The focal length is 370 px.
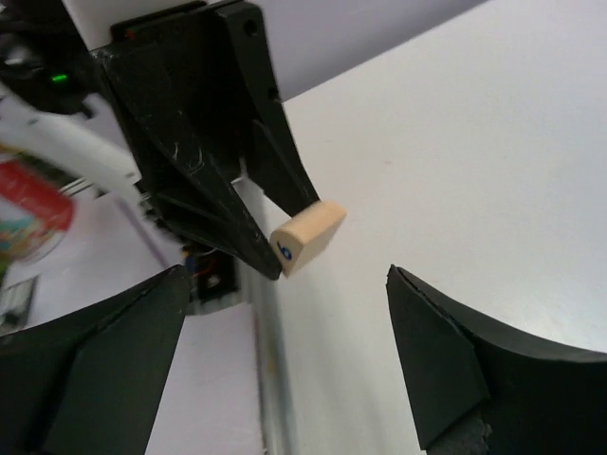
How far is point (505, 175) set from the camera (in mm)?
464

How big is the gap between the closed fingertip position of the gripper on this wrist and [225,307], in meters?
0.416

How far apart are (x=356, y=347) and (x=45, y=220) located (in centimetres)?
70.6

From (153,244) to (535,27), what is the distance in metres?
0.720

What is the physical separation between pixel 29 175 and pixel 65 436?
0.861 m

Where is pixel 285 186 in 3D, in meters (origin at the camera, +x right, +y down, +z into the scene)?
(-0.010, -0.026, 0.204)

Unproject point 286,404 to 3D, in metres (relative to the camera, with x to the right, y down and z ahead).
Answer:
(-0.020, 0.203, 0.437)

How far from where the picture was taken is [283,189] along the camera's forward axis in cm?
20.8

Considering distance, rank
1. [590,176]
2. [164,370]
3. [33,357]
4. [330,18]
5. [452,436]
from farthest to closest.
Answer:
[330,18], [590,176], [164,370], [452,436], [33,357]

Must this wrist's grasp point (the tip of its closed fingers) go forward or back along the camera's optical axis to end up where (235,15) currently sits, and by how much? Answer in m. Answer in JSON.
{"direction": "forward", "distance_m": 0.020}

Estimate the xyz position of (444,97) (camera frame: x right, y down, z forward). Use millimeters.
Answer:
(216, -209, 567)

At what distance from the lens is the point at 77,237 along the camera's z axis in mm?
786

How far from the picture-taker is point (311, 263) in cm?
51.8

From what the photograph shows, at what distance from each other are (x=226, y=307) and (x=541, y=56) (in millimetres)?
583

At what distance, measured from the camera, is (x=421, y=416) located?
0.351 ft

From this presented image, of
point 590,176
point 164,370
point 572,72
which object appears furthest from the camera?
point 572,72

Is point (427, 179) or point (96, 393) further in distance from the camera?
point (427, 179)

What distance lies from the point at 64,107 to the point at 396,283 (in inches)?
10.17

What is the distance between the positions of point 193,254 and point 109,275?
0.669 ft

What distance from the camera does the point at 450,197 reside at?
0.482m

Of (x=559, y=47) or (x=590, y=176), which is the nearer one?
(x=590, y=176)

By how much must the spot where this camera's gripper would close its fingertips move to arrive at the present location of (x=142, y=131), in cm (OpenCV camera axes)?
(-6.9, -6.4, 2.4)

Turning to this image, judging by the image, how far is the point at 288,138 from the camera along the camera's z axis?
0.640 ft

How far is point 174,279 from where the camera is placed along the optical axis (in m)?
0.132

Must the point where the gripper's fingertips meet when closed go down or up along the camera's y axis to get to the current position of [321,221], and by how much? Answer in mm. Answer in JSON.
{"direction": "up", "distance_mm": 22}

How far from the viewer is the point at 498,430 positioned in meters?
0.068
